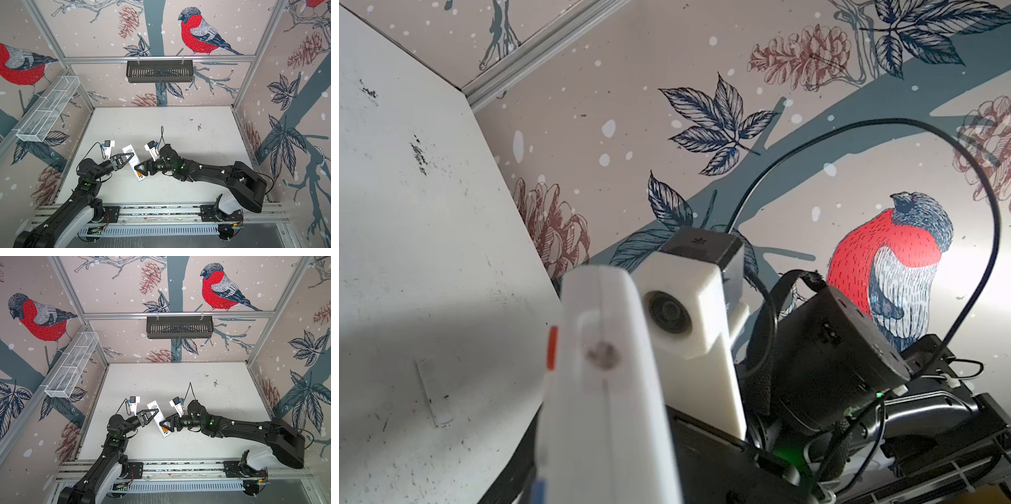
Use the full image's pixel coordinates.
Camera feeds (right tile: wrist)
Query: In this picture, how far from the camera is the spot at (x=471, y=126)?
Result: 743 mm
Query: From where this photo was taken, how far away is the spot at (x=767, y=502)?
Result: 158 mm
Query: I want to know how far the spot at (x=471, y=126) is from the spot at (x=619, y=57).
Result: 325 mm
